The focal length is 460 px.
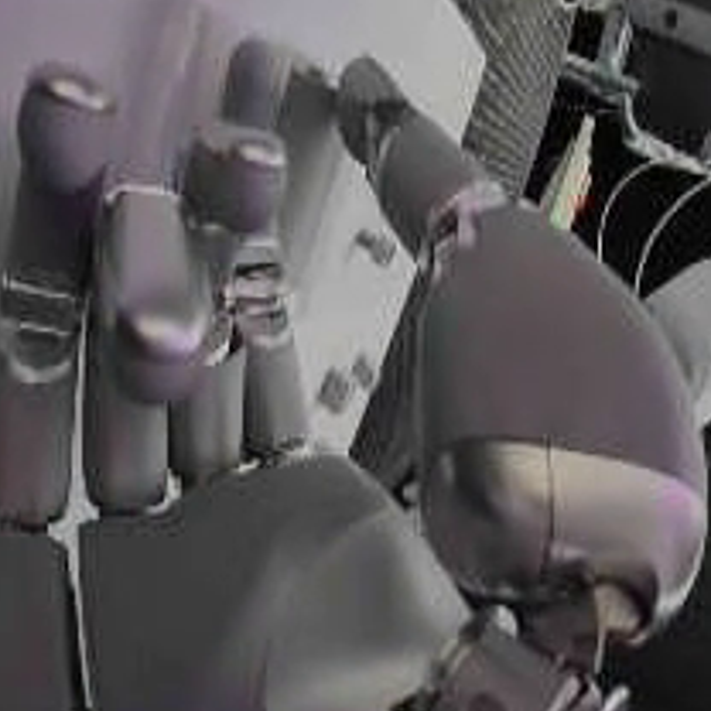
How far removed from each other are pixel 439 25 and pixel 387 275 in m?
0.133

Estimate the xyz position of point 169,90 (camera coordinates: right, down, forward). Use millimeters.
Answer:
(-53, -58, 112)

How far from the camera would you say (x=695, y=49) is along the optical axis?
2.759ft

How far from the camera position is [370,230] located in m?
0.246

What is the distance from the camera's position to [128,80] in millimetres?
101

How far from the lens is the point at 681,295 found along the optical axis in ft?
1.304

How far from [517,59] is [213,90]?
1.213ft

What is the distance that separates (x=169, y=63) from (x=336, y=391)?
0.617ft

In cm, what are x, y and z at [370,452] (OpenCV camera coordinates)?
(1.7, 8.3, 49.7)

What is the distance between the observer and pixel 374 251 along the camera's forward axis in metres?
0.228

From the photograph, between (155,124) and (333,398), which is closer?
(155,124)

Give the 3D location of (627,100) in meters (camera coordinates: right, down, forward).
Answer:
(0.686, -0.454, 0.949)

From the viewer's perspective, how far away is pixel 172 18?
0.102 m

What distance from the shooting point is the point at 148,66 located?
0.340 ft

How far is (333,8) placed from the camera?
151 mm

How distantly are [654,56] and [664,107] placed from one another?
4.32 inches

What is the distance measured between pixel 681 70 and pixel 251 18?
4.114ft

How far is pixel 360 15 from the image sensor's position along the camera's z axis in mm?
166
